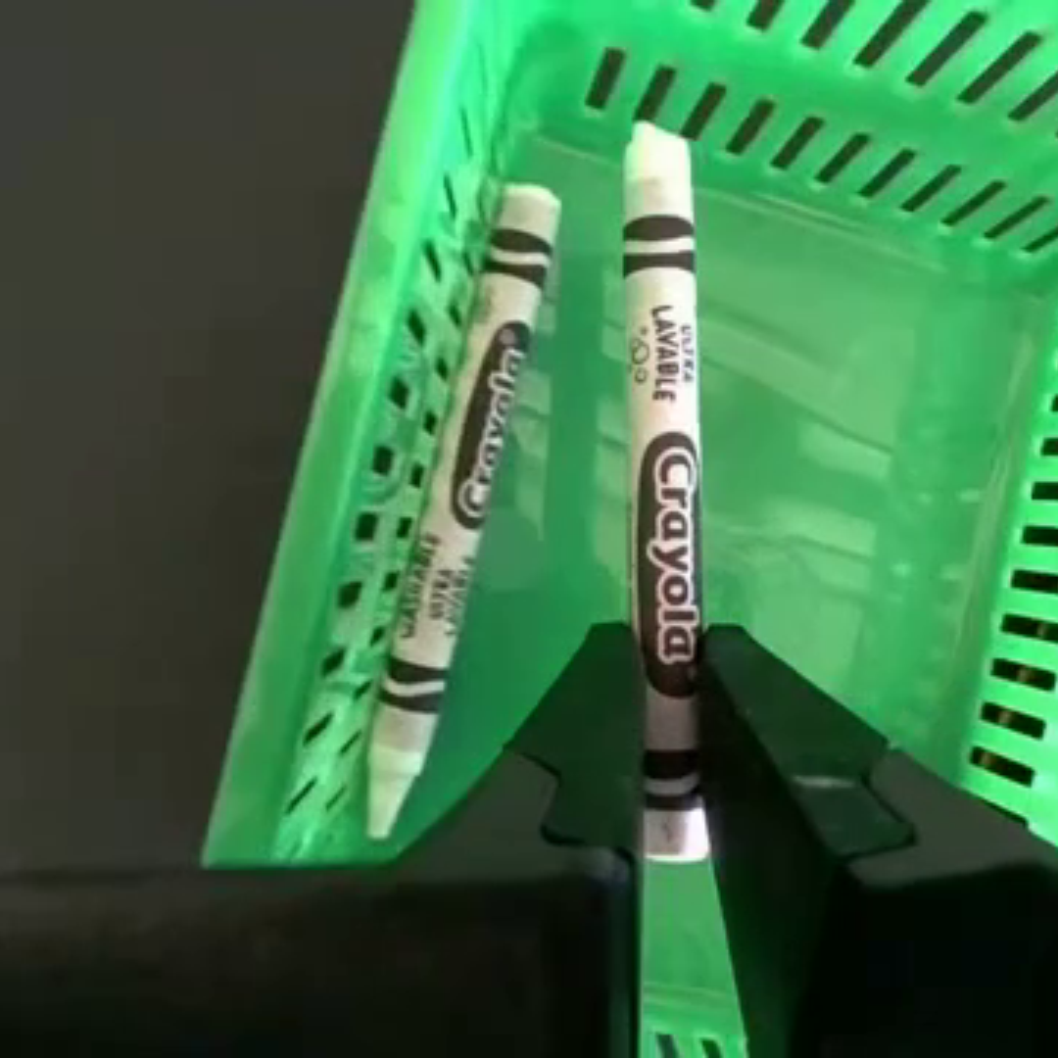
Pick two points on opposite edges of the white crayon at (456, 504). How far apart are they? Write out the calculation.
Actual size ≈ 9.1 cm
Edges: (373, 836), (537, 186)
Size in the image = sqrt((537 - 373)^2 + (836 - 186)^2) = 670 px
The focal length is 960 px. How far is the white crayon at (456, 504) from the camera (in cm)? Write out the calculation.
Distance from the camera = focal length * actual size / size in the image = 960 * 9.1 / 670 = 13.0 cm
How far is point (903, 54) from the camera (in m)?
0.11
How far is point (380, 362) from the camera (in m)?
0.09
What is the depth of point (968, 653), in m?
0.15
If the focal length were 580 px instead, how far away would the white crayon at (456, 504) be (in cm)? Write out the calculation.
Distance from the camera = focal length * actual size / size in the image = 580 * 9.1 / 670 = 7.9 cm
